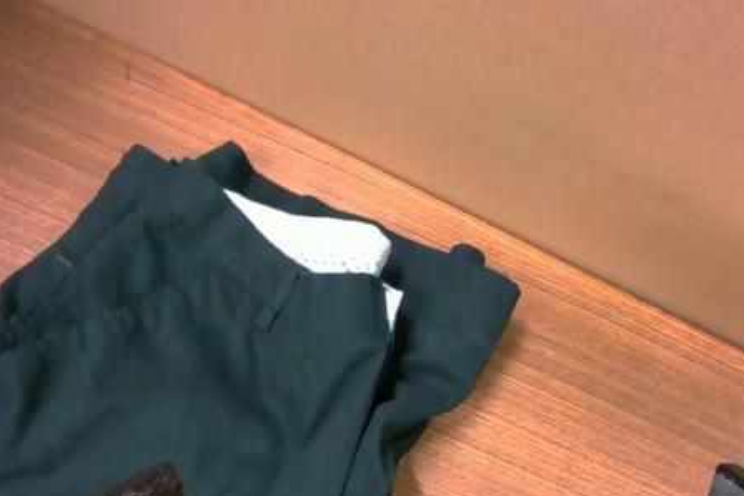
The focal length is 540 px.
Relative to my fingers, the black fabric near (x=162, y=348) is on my left.
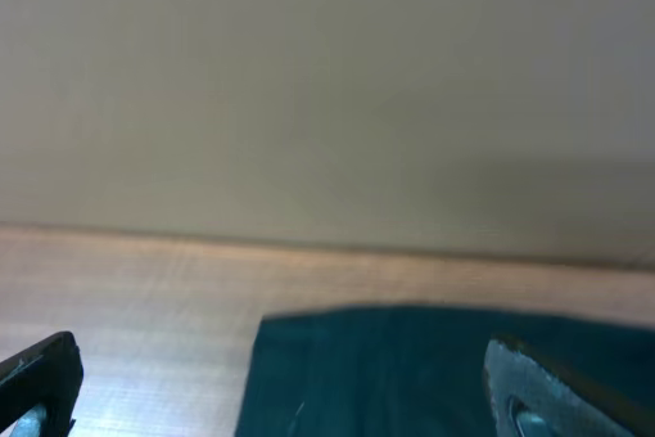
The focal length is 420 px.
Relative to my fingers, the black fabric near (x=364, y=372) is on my right.
